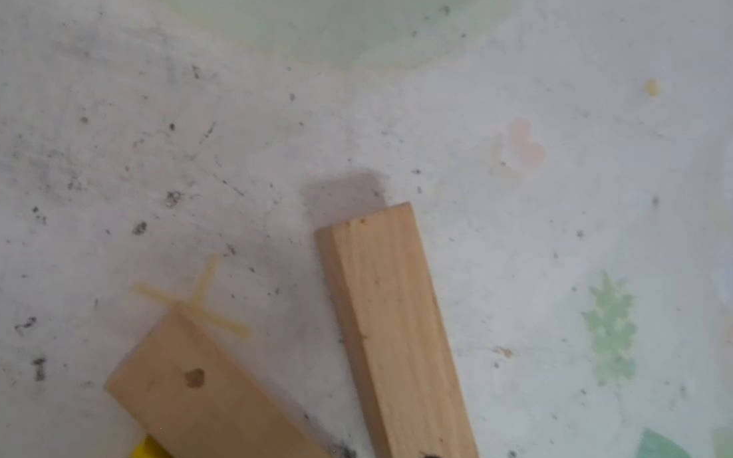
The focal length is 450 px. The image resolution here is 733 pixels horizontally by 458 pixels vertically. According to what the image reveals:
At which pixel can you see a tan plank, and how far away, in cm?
[213, 414], 10.4 cm

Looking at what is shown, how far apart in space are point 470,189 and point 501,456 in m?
0.079

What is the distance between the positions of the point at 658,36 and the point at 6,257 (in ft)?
0.746

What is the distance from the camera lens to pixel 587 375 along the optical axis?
166 mm

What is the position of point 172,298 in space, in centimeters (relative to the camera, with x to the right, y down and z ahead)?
(-5.3, 1.8, 11.5)

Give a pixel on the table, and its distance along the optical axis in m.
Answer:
(6, 125), 0.101 m

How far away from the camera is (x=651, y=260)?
0.592 ft

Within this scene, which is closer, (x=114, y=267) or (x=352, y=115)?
(x=114, y=267)

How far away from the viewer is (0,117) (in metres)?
0.100

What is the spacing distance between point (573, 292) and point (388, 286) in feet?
0.249

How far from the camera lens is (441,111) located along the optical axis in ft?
0.497

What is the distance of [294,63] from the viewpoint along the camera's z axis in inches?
5.23

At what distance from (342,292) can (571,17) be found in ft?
0.413

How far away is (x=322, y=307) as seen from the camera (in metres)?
0.131

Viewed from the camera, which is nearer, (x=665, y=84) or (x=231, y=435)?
(x=231, y=435)

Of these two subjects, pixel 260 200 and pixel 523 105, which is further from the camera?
pixel 523 105

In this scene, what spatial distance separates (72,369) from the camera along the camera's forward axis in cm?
10.3

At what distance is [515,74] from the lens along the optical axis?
0.164m

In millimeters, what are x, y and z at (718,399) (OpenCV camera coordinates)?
(122, 57, 188)
